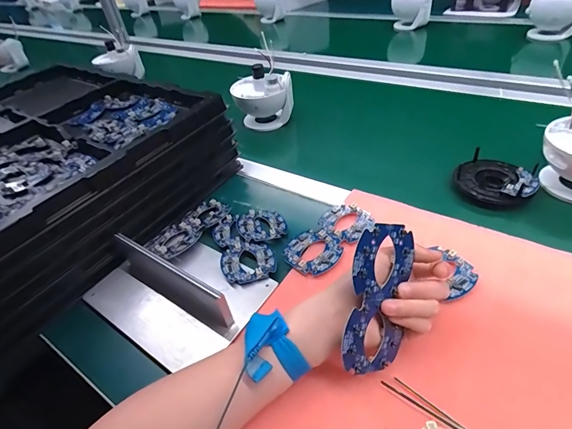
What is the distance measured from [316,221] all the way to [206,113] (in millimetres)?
225

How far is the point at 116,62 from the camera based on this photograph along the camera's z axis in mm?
935

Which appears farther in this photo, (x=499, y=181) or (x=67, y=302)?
(x=499, y=181)

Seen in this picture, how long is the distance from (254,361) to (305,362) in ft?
0.159

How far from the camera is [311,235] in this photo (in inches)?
17.50

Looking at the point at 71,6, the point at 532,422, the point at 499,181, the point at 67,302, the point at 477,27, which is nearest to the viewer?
the point at 532,422

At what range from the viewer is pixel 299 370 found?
0.296m

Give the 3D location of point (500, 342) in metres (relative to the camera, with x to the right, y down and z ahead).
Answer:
(0.200, 0.119, 0.326)

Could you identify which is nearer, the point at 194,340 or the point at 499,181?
the point at 194,340

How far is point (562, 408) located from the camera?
28.0cm

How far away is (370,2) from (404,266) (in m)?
1.667

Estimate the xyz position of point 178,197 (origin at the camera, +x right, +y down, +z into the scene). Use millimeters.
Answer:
(-158, -25, 513)

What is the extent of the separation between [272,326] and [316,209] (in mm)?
231

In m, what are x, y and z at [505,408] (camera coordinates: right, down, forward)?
(0.181, 0.160, 0.288)

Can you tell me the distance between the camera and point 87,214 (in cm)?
41.0

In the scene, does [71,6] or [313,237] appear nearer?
[313,237]

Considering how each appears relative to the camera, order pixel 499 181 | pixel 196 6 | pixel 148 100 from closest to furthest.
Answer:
pixel 499 181 → pixel 148 100 → pixel 196 6

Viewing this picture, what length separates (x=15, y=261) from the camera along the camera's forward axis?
362 millimetres

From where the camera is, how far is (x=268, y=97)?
66.1 cm

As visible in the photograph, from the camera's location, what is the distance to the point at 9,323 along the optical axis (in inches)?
14.85

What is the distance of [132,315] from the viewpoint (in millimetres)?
397

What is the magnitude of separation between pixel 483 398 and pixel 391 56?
112.8 centimetres

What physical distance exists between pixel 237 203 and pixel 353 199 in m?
0.175
